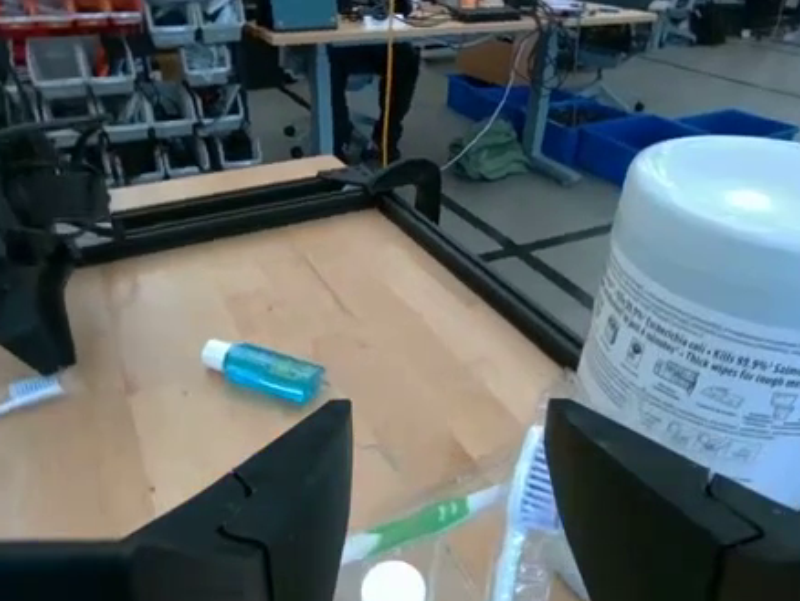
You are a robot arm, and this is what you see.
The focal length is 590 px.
- From which side should air be blown at the toothbrush at [33, 390] to move it toward the photo's middle, right or left?
1. right
2. left
- 2. left
- If a hook dragged the toothbrush at [33, 390] horizontally until it reached the nearer side edge of the picture, would it move left or right?
1. right
2. left
- 2. left
